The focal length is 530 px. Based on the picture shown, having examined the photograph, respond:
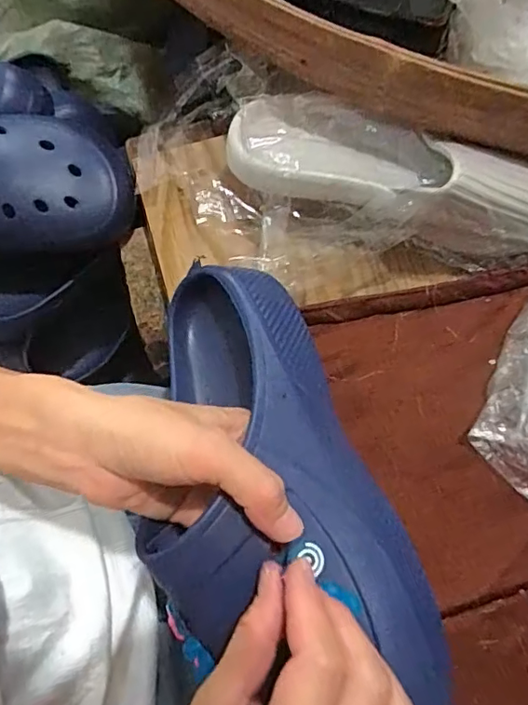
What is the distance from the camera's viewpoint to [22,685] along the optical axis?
1.086 ft

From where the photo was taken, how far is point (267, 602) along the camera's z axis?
23.0 centimetres

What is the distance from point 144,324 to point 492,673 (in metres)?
0.336

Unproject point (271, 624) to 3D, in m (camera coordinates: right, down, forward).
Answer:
(0.003, 0.111, 0.225)

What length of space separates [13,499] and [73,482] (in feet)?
0.526

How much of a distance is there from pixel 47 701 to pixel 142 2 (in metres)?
1.207

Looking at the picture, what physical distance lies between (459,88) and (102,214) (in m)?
0.271

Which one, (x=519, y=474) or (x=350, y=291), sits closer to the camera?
(x=519, y=474)

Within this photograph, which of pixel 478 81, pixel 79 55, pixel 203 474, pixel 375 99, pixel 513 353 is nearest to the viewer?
pixel 203 474

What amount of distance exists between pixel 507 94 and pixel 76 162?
1.001 feet

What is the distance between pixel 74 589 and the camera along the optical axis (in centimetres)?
37.0

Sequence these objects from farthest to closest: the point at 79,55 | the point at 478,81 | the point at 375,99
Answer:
the point at 79,55
the point at 375,99
the point at 478,81

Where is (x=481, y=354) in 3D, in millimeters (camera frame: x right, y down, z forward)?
(158, 1, 380)

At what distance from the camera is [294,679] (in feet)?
0.633

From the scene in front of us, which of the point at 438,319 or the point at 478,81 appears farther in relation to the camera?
the point at 438,319

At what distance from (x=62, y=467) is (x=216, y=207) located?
0.706 feet

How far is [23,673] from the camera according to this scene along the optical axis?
33.3 cm

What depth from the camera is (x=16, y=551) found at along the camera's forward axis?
0.360 m

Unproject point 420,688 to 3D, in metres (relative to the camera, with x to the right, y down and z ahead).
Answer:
(0.069, 0.148, 0.241)

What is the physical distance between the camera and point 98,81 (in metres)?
0.831

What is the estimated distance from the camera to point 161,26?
1134 mm

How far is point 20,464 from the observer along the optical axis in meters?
0.260

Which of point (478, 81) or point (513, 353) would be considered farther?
point (513, 353)
